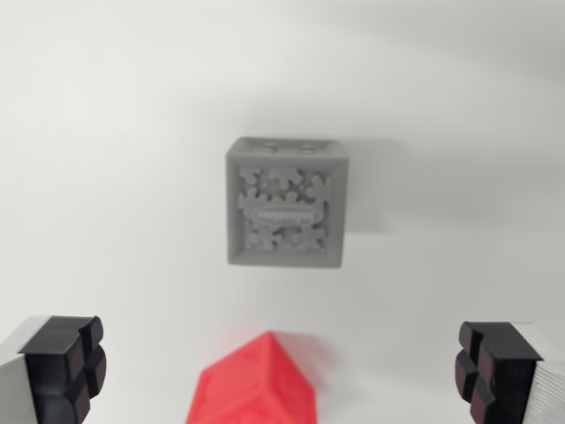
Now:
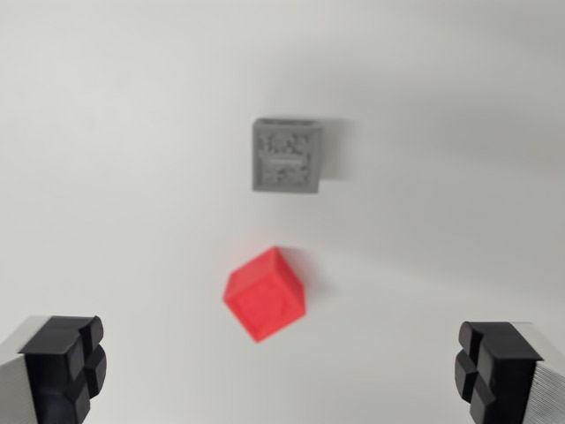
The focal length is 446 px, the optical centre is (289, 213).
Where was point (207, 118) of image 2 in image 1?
[158, 138]
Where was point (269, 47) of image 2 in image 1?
[257, 21]
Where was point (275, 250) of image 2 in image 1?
[271, 338]
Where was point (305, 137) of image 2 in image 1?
[320, 174]
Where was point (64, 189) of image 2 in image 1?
out of view
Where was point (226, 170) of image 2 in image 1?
[192, 219]
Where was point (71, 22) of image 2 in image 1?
out of view
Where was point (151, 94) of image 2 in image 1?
[66, 101]
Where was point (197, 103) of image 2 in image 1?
[141, 114]
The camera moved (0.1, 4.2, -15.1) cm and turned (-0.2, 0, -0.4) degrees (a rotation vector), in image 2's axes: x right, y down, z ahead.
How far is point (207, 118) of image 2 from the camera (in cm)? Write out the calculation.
Match in image 1: (158, 138)
Lens distortion: small
Corrected for the turn = (158, 138) rotated by (0.2, 0, 0.4) degrees = (158, 135)
Parallax in x = 158 - 207 = -49 px
Pixels from centre = 158 - 289 = -131 px
Depth = (focal length × move right - pixels from centre × move ahead) / parallax = (446 × 0.1 - (-131) × (-15.1)) / (-49) = (44.6 - 1978.1) / (-49) = -1933.5 / (-49) = 39.5 cm
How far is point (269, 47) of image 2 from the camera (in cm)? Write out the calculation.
Match in image 1: (257, 21)
Lens distortion: small
Corrected for the turn = (257, 21) rotated by (0.2, 0, 0.4) degrees = (258, 19)
Parallax in y = 19 - 47 = -28 px
Pixels from centre = 19 - 213 = -194 px
Depth = (focal length × move down - pixels from centre × move ahead) / parallax = (446 × 4.2 - (-194) × (-15.1)) / (-28) = (1873.2 - 2929.4) / (-28) = -1056.2 / (-28) = 37.7 cm
